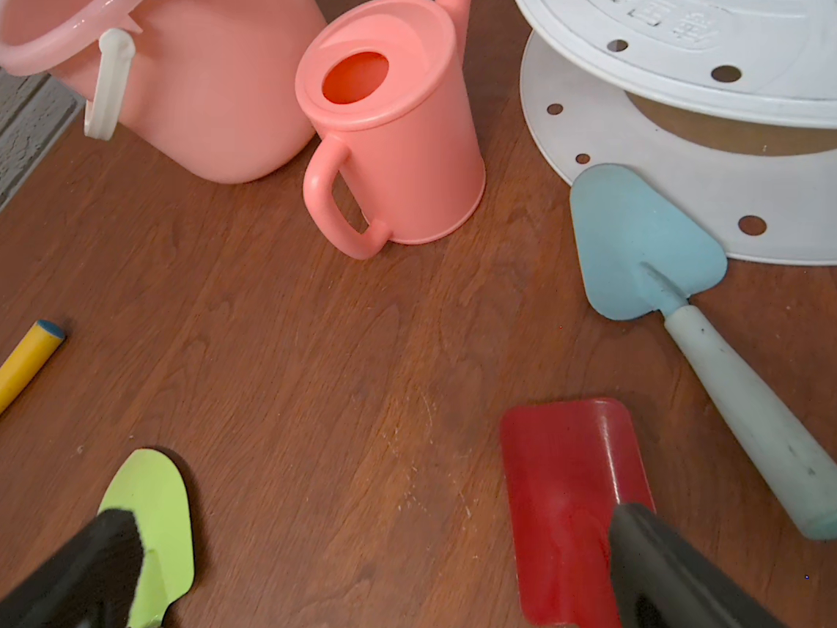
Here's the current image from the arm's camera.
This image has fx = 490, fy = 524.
**Question:** After rotating the image 360 degrees, does the lime-green trowel at (x=155, y=525) appear to the left of the red spade at (x=561, y=492)?
**Answer:** yes

**Question:** Suppose the red spade at (x=561, y=492) and a cup placed at the exact middle of the image trade positions. Which way does the cup travel, right or left?
**Answer:** right

**Question:** With y measured upward from the image's bottom edge, is the y of the lime-green trowel at (x=155, y=525) greater than the y of the pale teal trowel at (x=642, y=250)?
**Answer:** no

**Question:** Which way would a fan aimed from the pale teal trowel at (x=642, y=250) at the lime-green trowel at (x=155, y=525) push the air, left or right as seen by the camera?
**Answer:** left

**Question:** Using clock directions with 12 straight ahead, is the pale teal trowel at (x=642, y=250) nearer 9 o'clock or 3 o'clock for someone behind the camera facing the same way?
**Answer:** 3 o'clock

